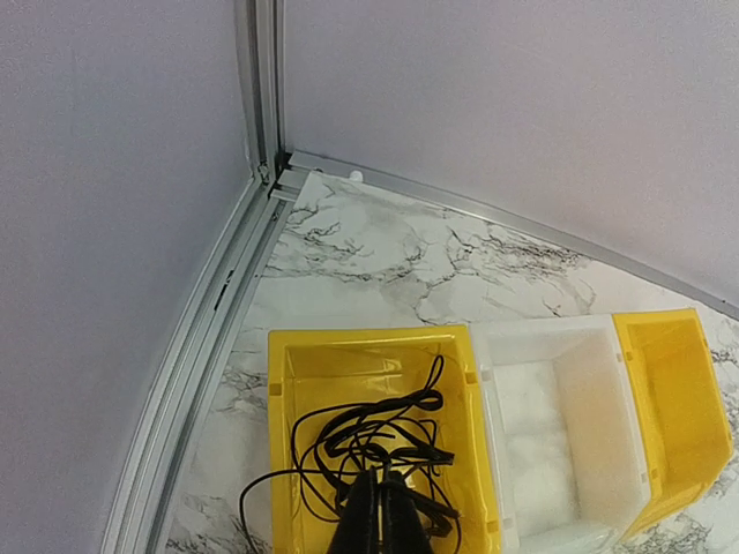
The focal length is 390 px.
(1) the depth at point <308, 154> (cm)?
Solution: 40.7 centimeters
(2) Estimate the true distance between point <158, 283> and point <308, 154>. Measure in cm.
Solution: 21.6 centimeters
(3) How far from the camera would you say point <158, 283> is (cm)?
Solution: 28.0 centimeters
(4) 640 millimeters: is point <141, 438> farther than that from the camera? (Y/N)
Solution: N
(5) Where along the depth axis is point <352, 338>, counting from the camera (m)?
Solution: 0.220 meters
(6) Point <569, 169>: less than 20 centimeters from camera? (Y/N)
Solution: N
